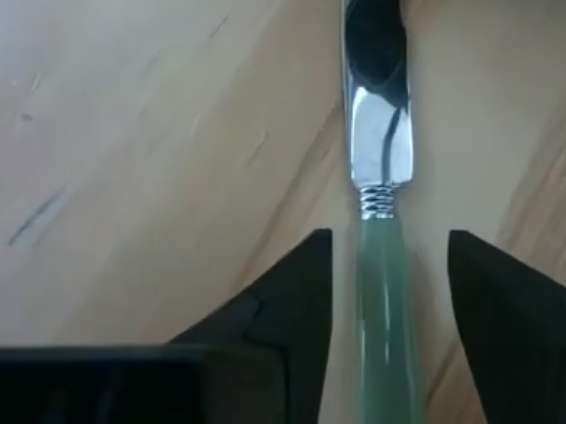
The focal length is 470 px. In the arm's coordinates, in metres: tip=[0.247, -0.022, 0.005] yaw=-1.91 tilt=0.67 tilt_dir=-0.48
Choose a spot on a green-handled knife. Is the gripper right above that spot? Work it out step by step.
Green-handled knife: at (379, 125)
Where the gripper would land: (382, 257)
Error right in the image: about -0.001 m
Error up in the image: about 0.036 m
Image right, in the arm's axes = (cos(yaw), sin(yaw)) = (cos(-1.91), sin(-1.91)) = (-0.333, -0.943)
Image up, in the arm's axes = (-sin(yaw), cos(yaw)) = (0.943, -0.333)
Move = error right * image right + error up * image up = -0.001 * (-0.333, -0.943) + 0.036 * (0.943, -0.333) = (0.034, -0.011) m
Target = tip + move = (0.247, -0.022) + (0.034, -0.011) = (0.281, -0.033) m
Length of the move = sqrt(0.034^2 + (-0.011)^2) = 0.036 m
Lined up (within 0.02 m)? 0.036 >= 0.02, so no
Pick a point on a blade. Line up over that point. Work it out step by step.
Blade: at (376, 84)
Where the gripper would land: (382, 257)
Error right in the image: about -0.001 m
Error up in the image: about 0.048 m
Image right, in the arm's axes = (cos(yaw), sin(yaw)) = (cos(-1.91), sin(-1.91)) = (-0.333, -0.943)
Image up, in the arm's axes = (-sin(yaw), cos(yaw)) = (0.943, -0.333)
Move = error right * image right + error up * image up = -0.001 * (-0.333, -0.943) + 0.048 * (0.943, -0.333) = (0.046, -0.015) m
Target = tip + move = (0.247, -0.022) + (0.046, -0.015) = (0.293, -0.037) m
Length of the move = sqrt(0.046^2 + (-0.015)^2) = 0.048 m
Already lined up (within 0.02 m)? 0.048 >= 0.02, so no
